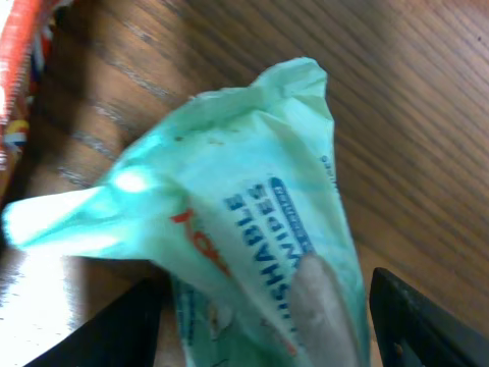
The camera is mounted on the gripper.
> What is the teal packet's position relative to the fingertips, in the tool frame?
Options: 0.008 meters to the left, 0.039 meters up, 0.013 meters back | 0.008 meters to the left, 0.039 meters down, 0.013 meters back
0.008 meters to the left, 0.039 meters up, 0.013 meters back
